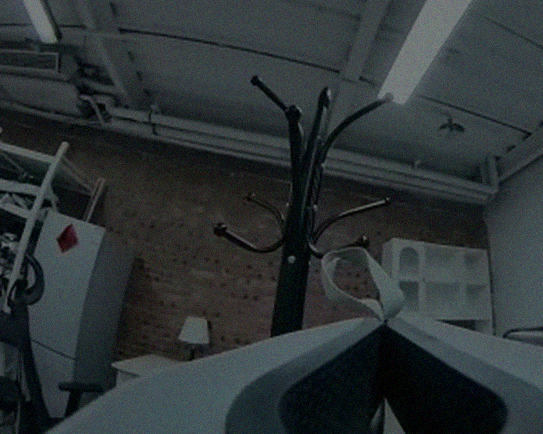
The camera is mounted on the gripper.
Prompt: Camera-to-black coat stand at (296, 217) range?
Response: 0.48 metres

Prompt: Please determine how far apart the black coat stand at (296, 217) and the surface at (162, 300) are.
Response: 2.23 metres

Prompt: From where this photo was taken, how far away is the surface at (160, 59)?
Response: 2.20 metres

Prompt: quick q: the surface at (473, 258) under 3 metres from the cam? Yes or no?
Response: Yes

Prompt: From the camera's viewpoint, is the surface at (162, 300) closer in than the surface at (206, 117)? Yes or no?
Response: Yes

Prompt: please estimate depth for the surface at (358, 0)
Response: 1.27 metres

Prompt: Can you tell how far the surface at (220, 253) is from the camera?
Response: 2.46 metres

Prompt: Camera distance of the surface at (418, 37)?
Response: 1.04 metres

